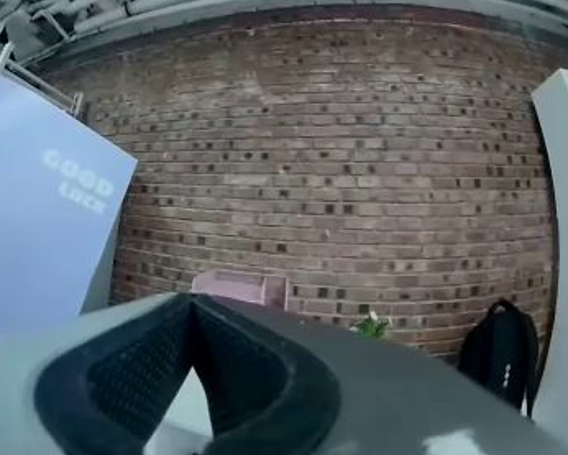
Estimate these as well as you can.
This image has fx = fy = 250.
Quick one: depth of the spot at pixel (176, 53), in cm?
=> About 117.6 cm from the camera.
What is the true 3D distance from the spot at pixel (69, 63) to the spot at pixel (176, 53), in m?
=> ~1.047 m
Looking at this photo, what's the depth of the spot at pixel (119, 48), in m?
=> I'd say 1.181 m.
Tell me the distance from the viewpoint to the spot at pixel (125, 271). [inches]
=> The spot at pixel (125, 271) sits about 43.6 in away.
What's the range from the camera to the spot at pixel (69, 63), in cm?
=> About 117.0 cm.
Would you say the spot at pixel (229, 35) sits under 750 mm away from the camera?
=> no
